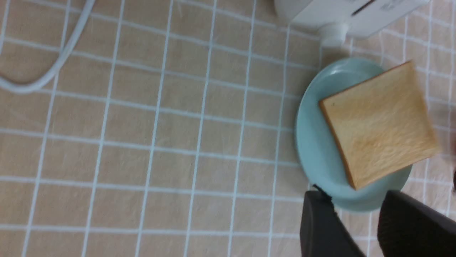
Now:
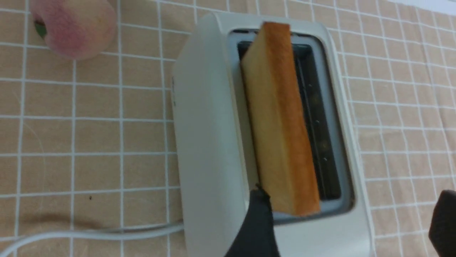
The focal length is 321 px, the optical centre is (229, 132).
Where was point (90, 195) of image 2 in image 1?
out of view
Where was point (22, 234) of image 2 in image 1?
out of view
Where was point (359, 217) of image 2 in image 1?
out of view
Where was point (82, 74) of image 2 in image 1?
out of view
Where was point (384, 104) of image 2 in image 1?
out of view
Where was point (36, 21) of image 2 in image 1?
out of view
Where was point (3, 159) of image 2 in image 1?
out of view
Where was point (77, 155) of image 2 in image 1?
out of view
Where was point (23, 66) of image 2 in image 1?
out of view
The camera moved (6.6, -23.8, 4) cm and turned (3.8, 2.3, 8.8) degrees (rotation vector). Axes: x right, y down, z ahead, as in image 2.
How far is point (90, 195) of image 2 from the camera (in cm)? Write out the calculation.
In image 1: out of view, so can't triangulate
Depth by eye ≈ 34.5 cm
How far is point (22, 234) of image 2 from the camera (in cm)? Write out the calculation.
In image 1: out of view, so can't triangulate
Depth by eye ≈ 31.5 cm
